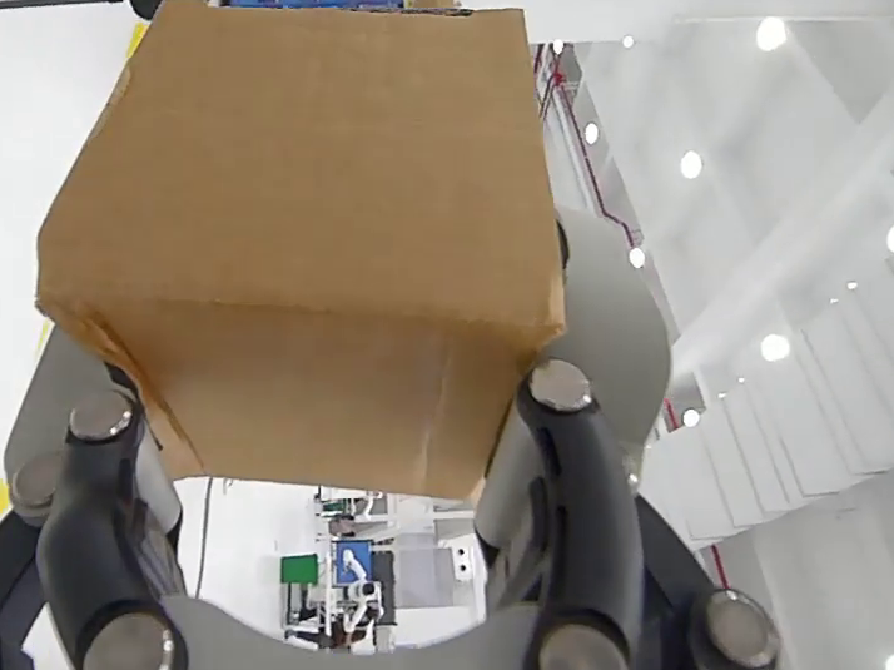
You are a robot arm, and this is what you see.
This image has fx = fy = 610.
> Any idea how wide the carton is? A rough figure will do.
About 78 mm across.
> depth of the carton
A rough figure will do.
The camera is 92 mm from the carton.
